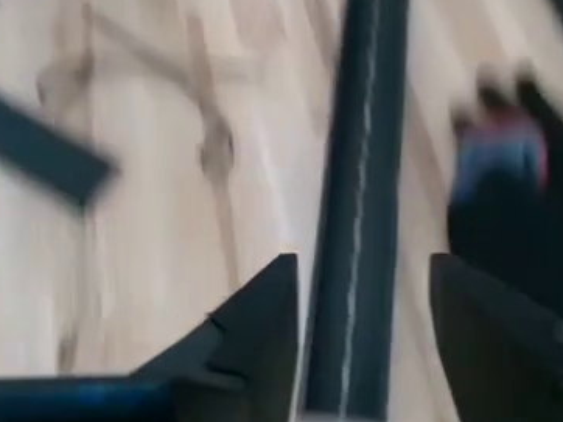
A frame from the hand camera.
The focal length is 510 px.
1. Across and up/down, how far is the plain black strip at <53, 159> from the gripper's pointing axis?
The alignment correction needed for the plain black strip at <53, 159> in the gripper's own frame is 23.7 cm left and 6.1 cm down.
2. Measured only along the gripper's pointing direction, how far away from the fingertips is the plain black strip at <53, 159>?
Counting only the direction the gripper points, the plain black strip at <53, 159> is ahead of the jaw tips by 30.5 cm.
